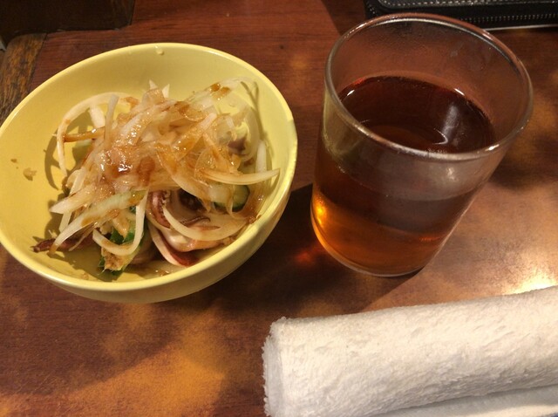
<question>Compute the norm of the vector from point (x=319, y=237) to the drinking glass located at (x=411, y=136). Report lengths in inches. Number only.</question>
<answer>2.6</answer>
<question>Compute the norm of the vector from point (x=72, y=358) to point (x=160, y=164). Report lengths in inches. Number only.</question>
<answer>3.4</answer>
<question>Is the gap between the camera and the drinking glass smaller than 5.8 in? Answer yes or no.</question>
<answer>No</answer>
<question>Find the distance between point (x=319, y=237) and the camera. Report lengths in inches. Number only.</question>
<answer>13.2</answer>
<question>Distance of point (x=72, y=358) from the lens? Report lengths in inches. Number only.</question>
<answer>11.9</answer>
<question>What's the distance from my viewpoint to point (x=160, y=164)? Report lengths in inches. Number only.</question>
<answer>11.8</answer>
<question>Could you estimate how far point (x=486, y=224) is from the camera? Report lengths in inches. Number only.</question>
<answer>13.4</answer>
